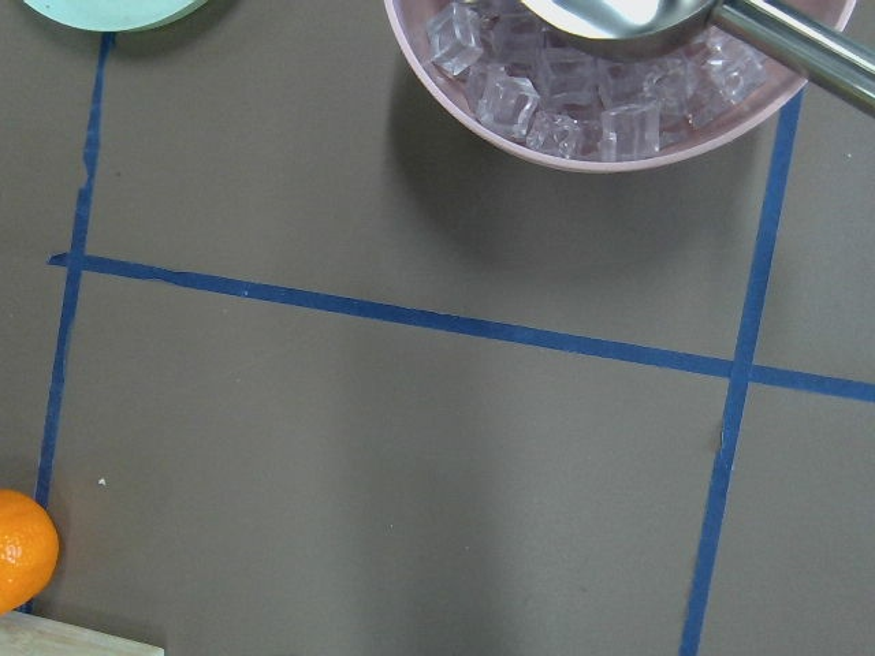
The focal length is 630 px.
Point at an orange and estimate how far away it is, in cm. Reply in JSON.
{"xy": [29, 536], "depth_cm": 37.2}
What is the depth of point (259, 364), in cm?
38.3
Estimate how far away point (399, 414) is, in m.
0.374
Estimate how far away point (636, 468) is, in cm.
35.8
